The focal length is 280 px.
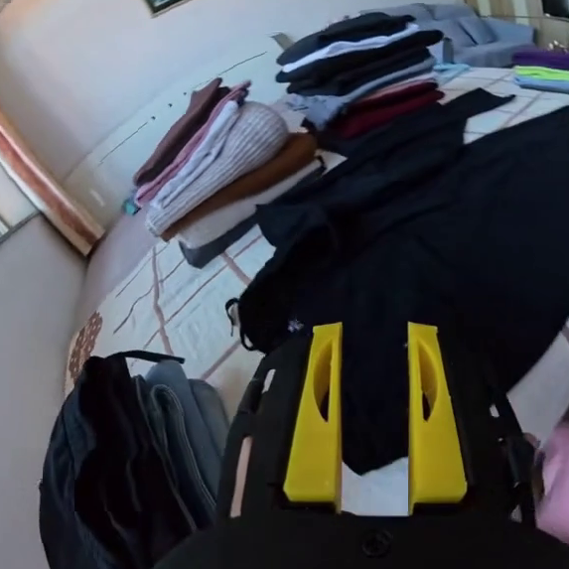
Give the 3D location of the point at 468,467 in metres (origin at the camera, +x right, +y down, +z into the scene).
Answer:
(0.044, 0.046, 0.049)

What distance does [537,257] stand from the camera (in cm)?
27.4

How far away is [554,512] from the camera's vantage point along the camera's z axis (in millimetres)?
202

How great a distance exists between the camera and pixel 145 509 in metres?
0.161

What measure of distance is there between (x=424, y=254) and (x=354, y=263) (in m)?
0.103

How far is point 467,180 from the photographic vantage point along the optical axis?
41.6cm

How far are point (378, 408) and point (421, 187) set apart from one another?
406 millimetres

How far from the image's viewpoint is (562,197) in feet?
0.988

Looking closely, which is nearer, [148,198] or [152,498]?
[152,498]

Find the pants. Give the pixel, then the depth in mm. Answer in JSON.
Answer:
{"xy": [479, 240], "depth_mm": 329}

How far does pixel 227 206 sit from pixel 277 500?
675 mm

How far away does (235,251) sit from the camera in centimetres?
69.4

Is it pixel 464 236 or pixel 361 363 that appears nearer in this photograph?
pixel 361 363

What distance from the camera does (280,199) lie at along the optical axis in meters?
0.725

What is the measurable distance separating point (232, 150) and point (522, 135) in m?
0.670

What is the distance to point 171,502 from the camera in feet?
0.604

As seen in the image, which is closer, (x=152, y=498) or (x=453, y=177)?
(x=152, y=498)

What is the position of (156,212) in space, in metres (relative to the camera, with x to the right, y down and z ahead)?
(-0.289, -0.164, 0.601)
